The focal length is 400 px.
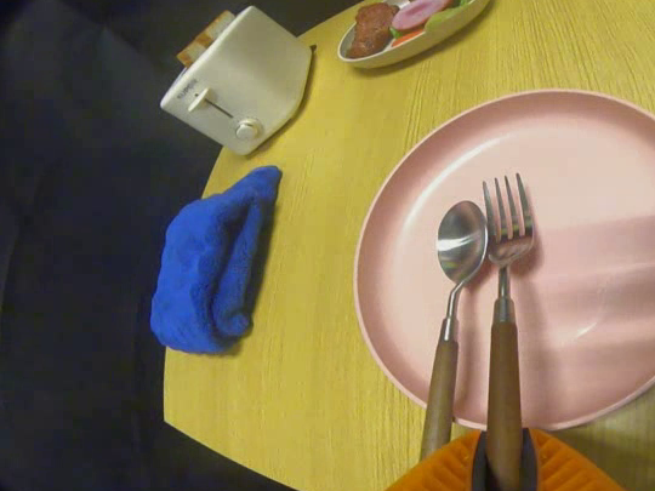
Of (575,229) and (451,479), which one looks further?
(575,229)

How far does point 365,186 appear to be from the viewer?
305 mm

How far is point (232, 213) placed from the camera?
0.341 metres

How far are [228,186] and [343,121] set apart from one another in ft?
0.660

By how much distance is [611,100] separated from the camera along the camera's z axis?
0.489 feet

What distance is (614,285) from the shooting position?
14.6cm

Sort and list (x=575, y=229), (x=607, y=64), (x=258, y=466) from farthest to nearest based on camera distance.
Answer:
1. (x=258, y=466)
2. (x=607, y=64)
3. (x=575, y=229)

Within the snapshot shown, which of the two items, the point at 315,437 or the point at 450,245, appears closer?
the point at 450,245

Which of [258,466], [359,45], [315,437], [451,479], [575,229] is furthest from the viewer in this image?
[359,45]

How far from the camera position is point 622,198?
155mm

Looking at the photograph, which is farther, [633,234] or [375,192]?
[375,192]

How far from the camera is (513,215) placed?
0.187m

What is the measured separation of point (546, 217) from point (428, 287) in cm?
8.1

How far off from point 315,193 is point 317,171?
0.028 m

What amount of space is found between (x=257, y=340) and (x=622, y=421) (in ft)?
0.943

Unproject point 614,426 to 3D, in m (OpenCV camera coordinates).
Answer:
(0.120, 0.096, 0.126)

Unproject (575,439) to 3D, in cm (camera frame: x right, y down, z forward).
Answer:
(10.6, 10.6, 13.7)

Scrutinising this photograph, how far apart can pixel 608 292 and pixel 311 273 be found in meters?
0.218

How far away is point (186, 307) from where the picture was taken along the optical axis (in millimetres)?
341

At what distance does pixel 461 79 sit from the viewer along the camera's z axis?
28.3 centimetres

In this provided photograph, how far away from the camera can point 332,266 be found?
0.298 meters

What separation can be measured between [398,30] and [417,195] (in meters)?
0.251

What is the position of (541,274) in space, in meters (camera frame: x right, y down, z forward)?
(0.105, 0.016, 0.176)
